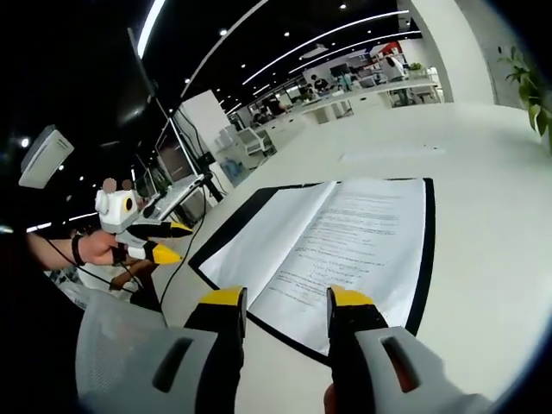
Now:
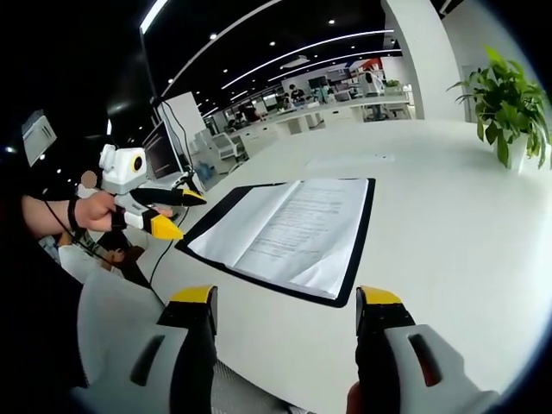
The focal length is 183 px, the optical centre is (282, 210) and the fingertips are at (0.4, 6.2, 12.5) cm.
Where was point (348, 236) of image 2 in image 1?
[412, 262]
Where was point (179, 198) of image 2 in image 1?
[168, 231]
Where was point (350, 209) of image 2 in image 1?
[409, 224]
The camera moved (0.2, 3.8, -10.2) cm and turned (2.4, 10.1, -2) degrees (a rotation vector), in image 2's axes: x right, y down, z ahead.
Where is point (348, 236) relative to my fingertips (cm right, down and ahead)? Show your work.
Match in image 1: (412, 262)
Lens distortion: too large to triangulate
Depth by eye: about 26.9 cm
Right of the camera: about 10.2 cm
Down from the camera: about 4.0 cm
From the fingertips = (right, down, depth) - fingertips = (10.2, 4.0, 26.9) - (0.4, 6.2, 12.5) = (9.8, -2.2, 14.4) cm
Between the fingers? no
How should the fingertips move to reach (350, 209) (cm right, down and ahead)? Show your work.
Match in image 1: (409, 224)
Lens distortion: too large to triangulate
Depth by eye: about 32.9 cm
Right of the camera: about 12.8 cm
Down from the camera: about -0.3 cm
From the fingertips = (right, down, depth) - fingertips = (12.8, -0.3, 32.9) - (0.4, 6.2, 12.5) = (12.4, -6.5, 20.4) cm
Between the fingers? no
